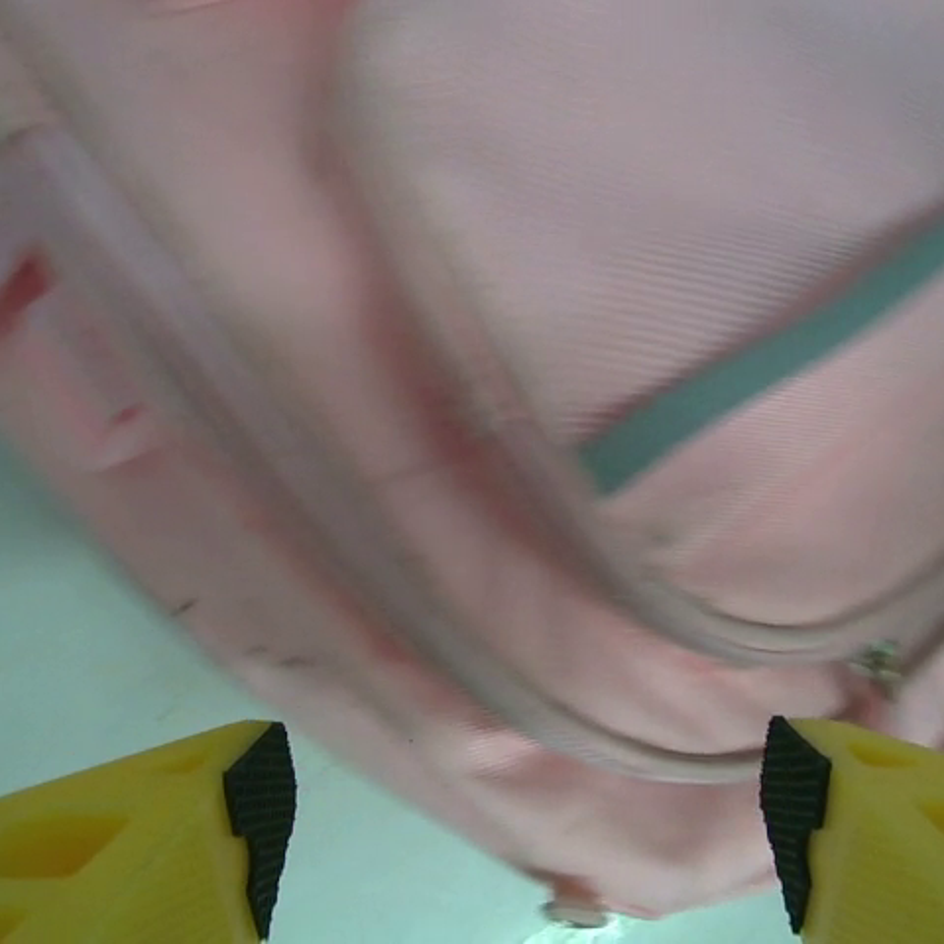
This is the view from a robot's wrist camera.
### You're looking through the wrist camera. How would you move to aim straight at the bag located at column 579, row 388? Give it in mm.
8 mm to the right / 28 mm up

### Range to the bag located at column 579, row 388? Give it in mm.
129 mm

